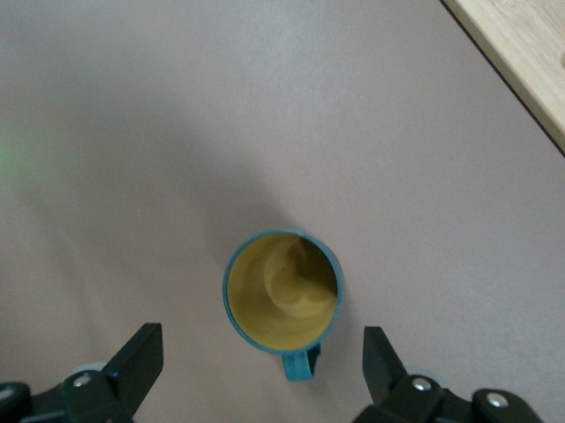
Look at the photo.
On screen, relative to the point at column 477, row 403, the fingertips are higher.
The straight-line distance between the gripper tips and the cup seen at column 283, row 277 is 0.16 m.
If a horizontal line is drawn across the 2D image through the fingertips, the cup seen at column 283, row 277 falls above it.
